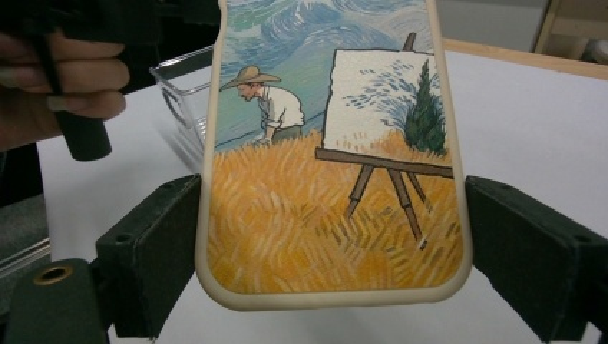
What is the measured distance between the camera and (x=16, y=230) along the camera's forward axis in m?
1.176

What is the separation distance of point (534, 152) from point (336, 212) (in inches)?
9.65

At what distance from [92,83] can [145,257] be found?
0.163 metres

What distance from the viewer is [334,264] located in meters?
0.080

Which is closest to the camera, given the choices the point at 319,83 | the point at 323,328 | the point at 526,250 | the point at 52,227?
the point at 526,250

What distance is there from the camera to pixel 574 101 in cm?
29.8

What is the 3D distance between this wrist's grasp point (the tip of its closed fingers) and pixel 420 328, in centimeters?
10.2

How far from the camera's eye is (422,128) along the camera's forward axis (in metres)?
0.088

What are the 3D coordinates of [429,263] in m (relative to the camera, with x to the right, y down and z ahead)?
(0.032, 0.024, 0.080)

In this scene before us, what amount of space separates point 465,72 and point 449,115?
340 mm

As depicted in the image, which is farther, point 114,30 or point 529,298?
point 114,30

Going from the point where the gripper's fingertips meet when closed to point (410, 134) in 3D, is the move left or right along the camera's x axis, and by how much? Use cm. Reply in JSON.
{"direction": "right", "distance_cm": 2.1}

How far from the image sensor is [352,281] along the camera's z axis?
79 millimetres

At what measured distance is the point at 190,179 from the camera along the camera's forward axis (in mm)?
84

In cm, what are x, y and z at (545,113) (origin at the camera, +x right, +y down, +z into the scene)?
(22.6, -5.4, 28.8)

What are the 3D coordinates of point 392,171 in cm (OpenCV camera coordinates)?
(2.4, 0.0, 8.5)

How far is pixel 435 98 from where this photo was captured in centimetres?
9.0

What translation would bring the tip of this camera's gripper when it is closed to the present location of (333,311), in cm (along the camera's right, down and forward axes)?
(0.8, 7.1, 6.0)

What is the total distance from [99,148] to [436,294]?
0.222 m

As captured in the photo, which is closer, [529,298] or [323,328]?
[529,298]

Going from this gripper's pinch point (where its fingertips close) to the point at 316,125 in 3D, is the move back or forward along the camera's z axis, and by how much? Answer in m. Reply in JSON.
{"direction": "back", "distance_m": 0.024}

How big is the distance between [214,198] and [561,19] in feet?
5.111

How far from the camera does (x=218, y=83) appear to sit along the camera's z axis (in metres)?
0.093

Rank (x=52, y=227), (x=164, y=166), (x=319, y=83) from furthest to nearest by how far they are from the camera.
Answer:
(x=164, y=166), (x=52, y=227), (x=319, y=83)

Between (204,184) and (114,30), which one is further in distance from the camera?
(114,30)

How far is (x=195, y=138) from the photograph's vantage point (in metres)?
0.292

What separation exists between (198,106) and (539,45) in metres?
1.467
